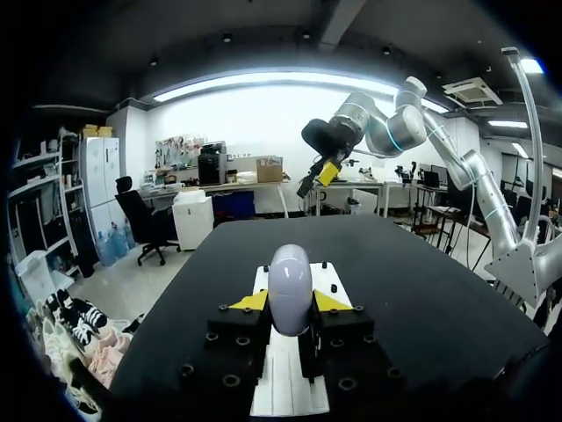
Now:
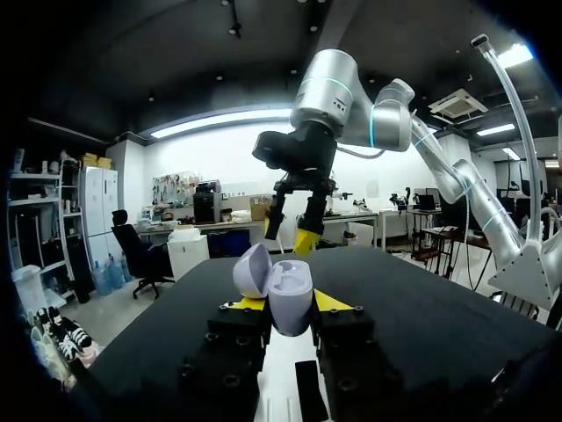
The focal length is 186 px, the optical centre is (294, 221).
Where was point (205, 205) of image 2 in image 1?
[210, 166]
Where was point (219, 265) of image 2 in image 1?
[239, 229]
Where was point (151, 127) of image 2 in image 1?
[153, 92]
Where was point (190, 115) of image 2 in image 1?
[196, 78]
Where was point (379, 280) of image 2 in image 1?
[394, 250]
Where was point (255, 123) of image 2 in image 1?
[265, 85]
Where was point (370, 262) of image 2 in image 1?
[383, 232]
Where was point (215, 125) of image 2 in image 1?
[221, 87]
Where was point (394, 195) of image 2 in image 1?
[400, 167]
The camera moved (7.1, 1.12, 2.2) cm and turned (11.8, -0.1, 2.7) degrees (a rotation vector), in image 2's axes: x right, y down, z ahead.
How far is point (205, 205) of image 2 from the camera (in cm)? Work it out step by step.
Match in image 1: (210, 166)
Lens distortion: too large to triangulate
Estimated depth ≈ 255.3 cm
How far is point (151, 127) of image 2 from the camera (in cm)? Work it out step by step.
Match in image 1: (153, 92)
Lens distortion: too large to triangulate
Estimated depth ≈ 246.1 cm
